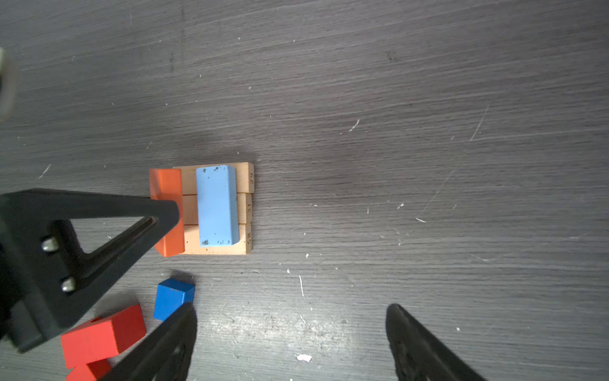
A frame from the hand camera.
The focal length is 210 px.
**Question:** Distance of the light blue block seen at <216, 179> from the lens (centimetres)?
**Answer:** Somewhere near 17.2 cm.

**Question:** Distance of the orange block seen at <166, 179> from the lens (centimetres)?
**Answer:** Somewhere near 15.6 cm.

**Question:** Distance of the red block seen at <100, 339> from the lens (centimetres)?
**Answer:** Somewhere near 19.0 cm.

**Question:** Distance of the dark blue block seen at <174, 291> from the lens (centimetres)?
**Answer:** Somewhere near 19.4 cm.

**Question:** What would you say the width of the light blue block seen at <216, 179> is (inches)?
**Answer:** Just about 1.2 in.

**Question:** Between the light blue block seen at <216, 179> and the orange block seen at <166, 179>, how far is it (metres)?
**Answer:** Close to 0.035 m.

